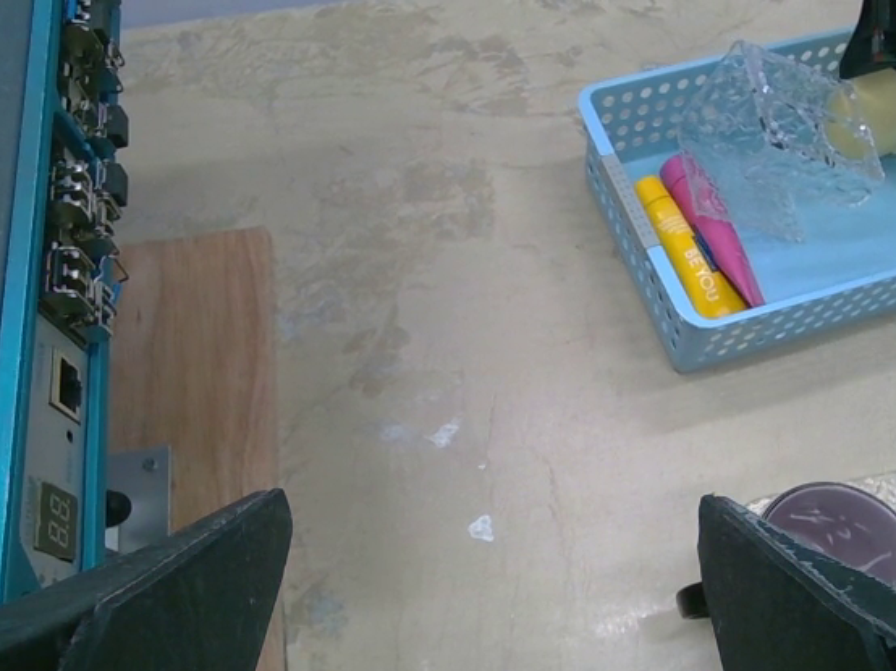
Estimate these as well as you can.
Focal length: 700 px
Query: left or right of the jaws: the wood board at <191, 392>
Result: left
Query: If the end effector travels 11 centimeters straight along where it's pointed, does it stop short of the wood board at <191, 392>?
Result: yes
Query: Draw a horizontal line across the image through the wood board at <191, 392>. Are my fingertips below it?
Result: yes
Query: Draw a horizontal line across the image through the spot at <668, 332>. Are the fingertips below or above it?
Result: below
